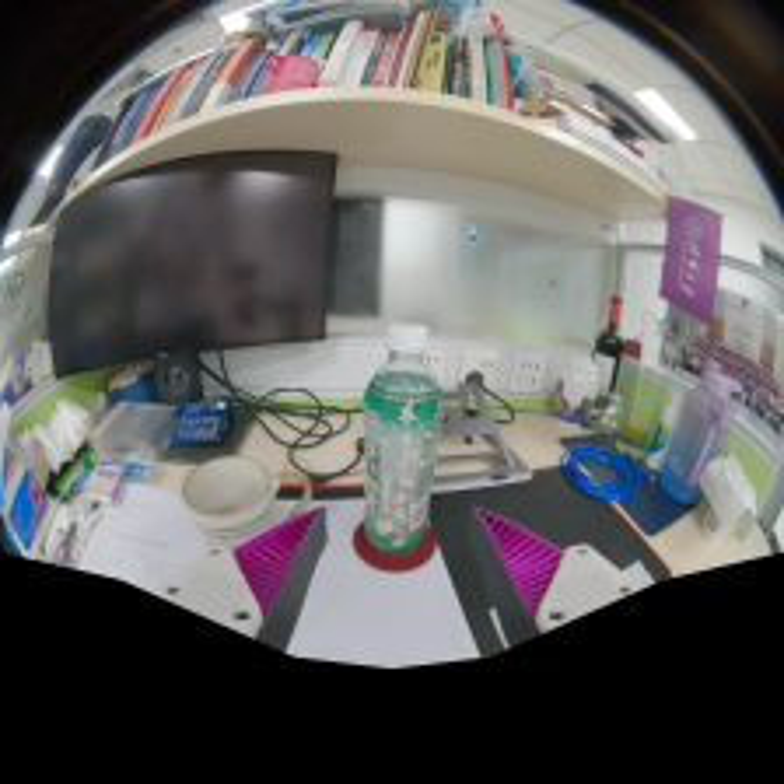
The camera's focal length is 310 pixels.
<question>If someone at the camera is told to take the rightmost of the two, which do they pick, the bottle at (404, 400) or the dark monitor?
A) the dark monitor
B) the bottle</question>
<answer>B</answer>
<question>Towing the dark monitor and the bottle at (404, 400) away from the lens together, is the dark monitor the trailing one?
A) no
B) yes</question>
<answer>A</answer>
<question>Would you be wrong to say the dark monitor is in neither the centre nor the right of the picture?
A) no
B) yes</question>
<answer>A</answer>
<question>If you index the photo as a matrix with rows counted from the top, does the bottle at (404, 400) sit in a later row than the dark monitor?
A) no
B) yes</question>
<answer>B</answer>
